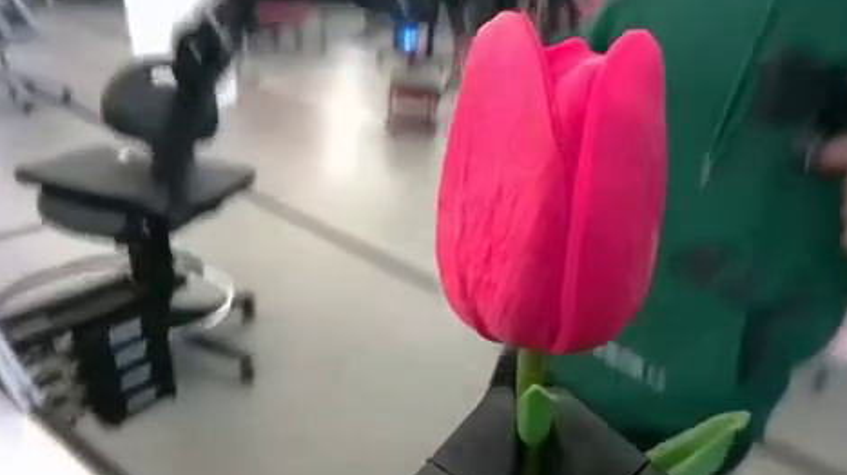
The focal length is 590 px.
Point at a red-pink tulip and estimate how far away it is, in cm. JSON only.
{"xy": [557, 149], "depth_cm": 7.8}
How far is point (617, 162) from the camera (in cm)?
8.1
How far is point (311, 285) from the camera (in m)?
2.700
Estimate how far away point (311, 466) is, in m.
1.799
